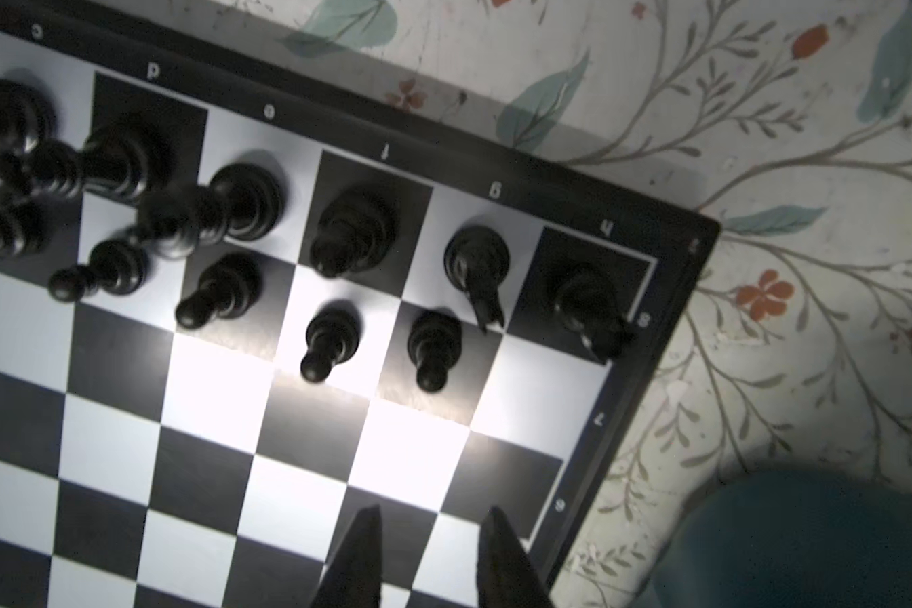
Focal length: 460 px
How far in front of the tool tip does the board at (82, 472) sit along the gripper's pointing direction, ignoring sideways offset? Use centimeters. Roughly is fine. Close to 5 centimeters.
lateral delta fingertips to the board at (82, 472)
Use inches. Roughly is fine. About 5 inches left, I think.
